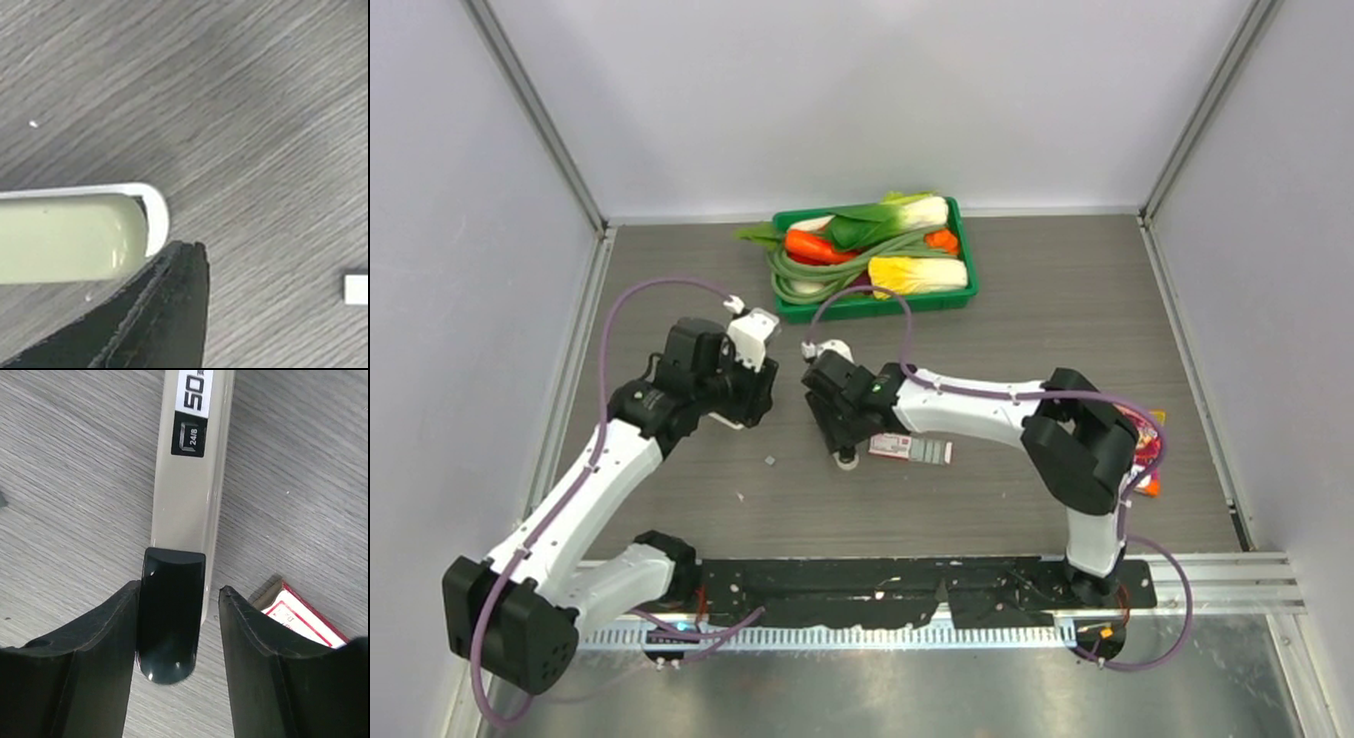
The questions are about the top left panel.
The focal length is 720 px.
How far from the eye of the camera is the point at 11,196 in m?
0.288

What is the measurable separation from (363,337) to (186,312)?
0.181 meters

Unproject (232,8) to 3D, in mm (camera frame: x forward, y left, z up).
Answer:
(281, -19, 69)

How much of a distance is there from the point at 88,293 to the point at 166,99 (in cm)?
8.5

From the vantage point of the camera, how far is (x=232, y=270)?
29.1 centimetres

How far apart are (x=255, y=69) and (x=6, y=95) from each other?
99 millimetres

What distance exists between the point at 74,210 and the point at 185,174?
0.059 metres

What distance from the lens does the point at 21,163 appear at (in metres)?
0.300

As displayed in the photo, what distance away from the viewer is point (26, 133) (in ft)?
0.979

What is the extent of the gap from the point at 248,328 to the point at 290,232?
43mm

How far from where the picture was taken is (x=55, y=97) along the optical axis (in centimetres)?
29.5

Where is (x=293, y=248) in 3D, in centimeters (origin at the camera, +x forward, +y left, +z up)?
(28.6, -4.5, -2.6)

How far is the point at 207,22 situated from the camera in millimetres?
283

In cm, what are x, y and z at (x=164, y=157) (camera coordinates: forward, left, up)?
(29.1, 0.7, 1.1)

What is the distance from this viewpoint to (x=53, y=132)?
0.297 metres

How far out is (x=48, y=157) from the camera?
0.298 meters

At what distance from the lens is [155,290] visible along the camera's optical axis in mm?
116
